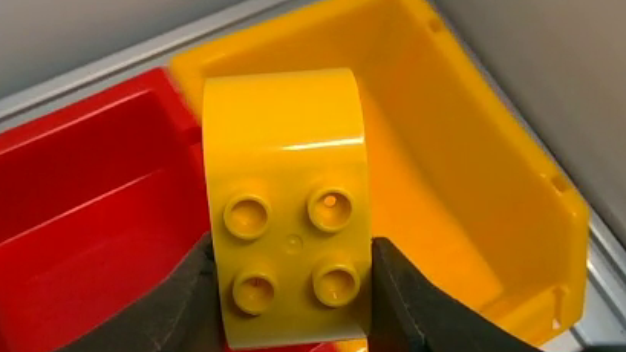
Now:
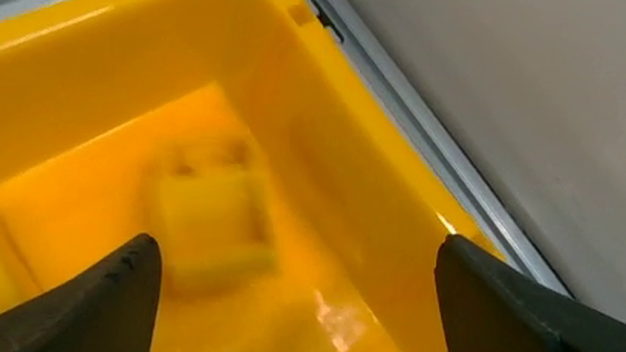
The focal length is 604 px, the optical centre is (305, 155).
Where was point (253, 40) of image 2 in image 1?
[395, 44]
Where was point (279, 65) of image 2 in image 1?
[415, 61]
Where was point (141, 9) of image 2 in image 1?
[329, 22]
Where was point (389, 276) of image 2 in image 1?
[490, 214]
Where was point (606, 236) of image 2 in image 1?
out of view
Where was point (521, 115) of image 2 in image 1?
[591, 108]
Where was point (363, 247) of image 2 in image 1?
[470, 193]
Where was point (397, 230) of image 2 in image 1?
[498, 176]
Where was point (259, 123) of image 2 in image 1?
[392, 105]
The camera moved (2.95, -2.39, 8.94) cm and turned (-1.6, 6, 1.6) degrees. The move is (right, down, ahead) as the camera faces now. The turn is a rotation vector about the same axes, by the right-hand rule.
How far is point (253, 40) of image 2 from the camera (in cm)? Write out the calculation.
Match in image 1: (395, 44)
Lens distortion: small
With the camera's turn undone = (395, 44) rotated by (1.6, -6, -1.6) degrees = (328, 26)
Shift in x = 328 - 253 = 75 px
Pixels from centre = 328 - 305 = 23 px
Depth = (focal length × move right - pixels from centre × move ahead) / shift = (604 × 2.95 - 23 × 8.94) / 75 = (1781.8 - 205.62) / 75 = 1576.18 / 75 = 21.0 cm
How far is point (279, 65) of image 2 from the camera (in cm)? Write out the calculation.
Match in image 1: (415, 61)
Lens distortion: small
With the camera's turn undone = (415, 61) rotated by (1.6, -6, -1.6) degrees = (348, 43)
Shift in x = 348 - 279 = 69 px
Pixels from centre = 348 - 305 = 43 px
Depth = (focal length × move right - pixels from centre × move ahead) / shift = (604 × 2.95 - 43 × 8.94) / 69 = (1781.8 - 384.42) / 69 = 1397.38 / 69 = 20.3 cm
